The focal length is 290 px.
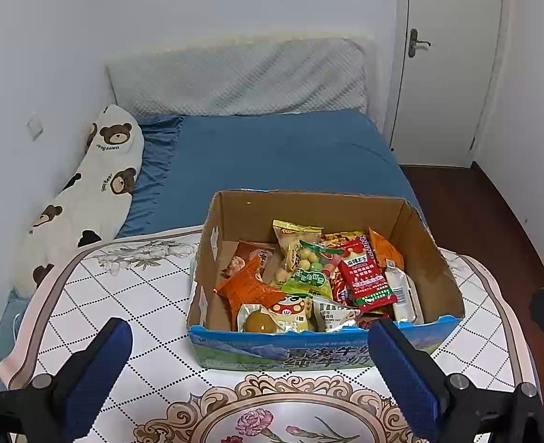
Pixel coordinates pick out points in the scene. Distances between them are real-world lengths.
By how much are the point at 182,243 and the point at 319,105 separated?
1.353 meters

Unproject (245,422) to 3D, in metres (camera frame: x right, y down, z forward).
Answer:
(-0.028, 0.250, 0.298)

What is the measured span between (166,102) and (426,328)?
5.538 ft

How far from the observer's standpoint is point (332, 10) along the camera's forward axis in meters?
1.247

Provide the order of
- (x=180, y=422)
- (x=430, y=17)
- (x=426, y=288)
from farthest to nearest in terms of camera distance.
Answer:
(x=430, y=17) > (x=426, y=288) > (x=180, y=422)

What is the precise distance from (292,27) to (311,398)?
1636 millimetres

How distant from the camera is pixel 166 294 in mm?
402

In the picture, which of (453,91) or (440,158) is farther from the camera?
(440,158)

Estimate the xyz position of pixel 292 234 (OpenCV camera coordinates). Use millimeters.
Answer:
(33, 21, 463)

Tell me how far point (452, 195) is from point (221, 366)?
77.84 inches

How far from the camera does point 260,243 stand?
1.664ft

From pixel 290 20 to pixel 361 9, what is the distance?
411 mm

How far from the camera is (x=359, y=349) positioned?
0.985 feet

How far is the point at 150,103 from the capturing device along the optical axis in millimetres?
1513

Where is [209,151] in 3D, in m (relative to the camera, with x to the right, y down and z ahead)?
(-0.291, -0.336, 1.324)

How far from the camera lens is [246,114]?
5.216 feet

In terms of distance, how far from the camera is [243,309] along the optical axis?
0.352 metres

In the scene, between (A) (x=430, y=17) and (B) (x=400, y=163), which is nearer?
(A) (x=430, y=17)

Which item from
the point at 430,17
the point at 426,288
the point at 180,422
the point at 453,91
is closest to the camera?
the point at 180,422

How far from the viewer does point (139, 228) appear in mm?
1003

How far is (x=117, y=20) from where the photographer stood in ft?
3.871

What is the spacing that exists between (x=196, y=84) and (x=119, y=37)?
1.889 ft

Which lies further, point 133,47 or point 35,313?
point 133,47
